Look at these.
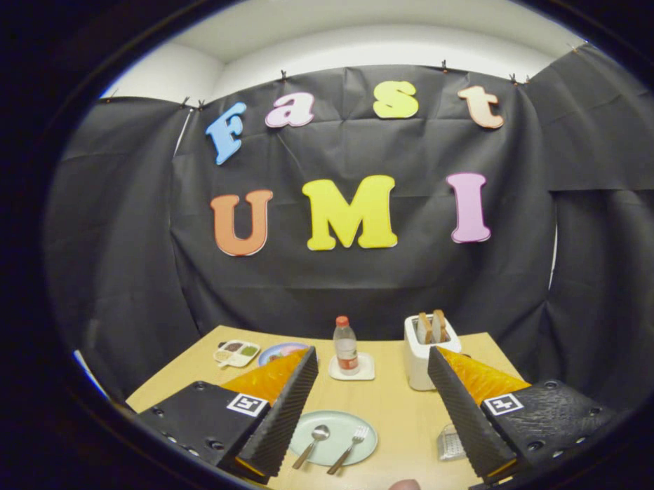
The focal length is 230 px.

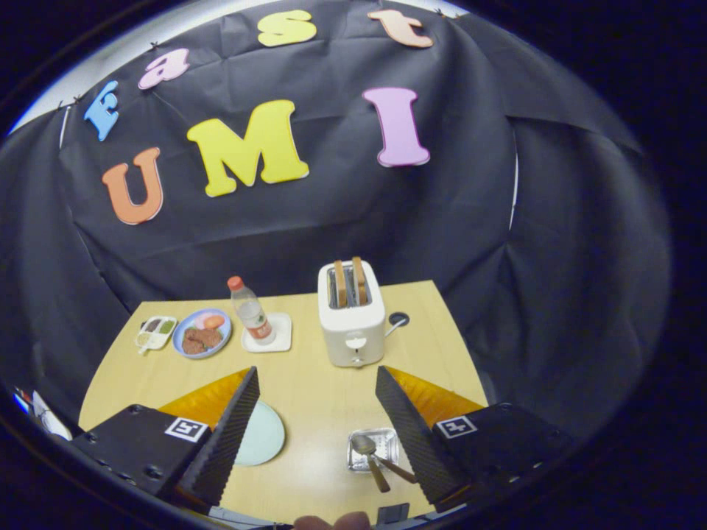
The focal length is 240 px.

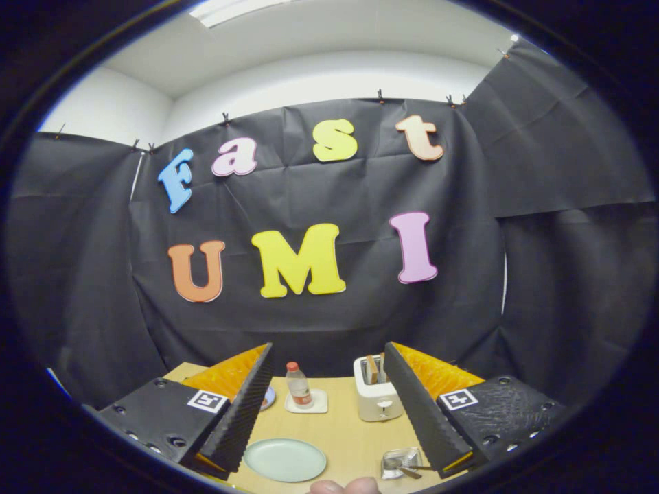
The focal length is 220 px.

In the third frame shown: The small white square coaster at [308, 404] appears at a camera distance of 494 millimeters.
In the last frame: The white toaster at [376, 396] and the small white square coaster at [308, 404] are 246 millimeters apart.
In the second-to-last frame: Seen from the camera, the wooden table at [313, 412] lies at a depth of 381 millimeters.
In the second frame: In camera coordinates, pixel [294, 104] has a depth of 514 millimeters.
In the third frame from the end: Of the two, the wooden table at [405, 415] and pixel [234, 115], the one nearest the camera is the wooden table at [405, 415].
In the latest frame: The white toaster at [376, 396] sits 390 millimeters from the camera.
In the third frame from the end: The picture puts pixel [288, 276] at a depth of 896 millimeters.
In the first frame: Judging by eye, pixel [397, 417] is 348 millimeters from the camera.
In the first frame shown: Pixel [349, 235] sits 837 millimeters from the camera.
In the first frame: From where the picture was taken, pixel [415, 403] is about 384 millimeters away.
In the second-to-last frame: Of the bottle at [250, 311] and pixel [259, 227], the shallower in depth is the bottle at [250, 311].
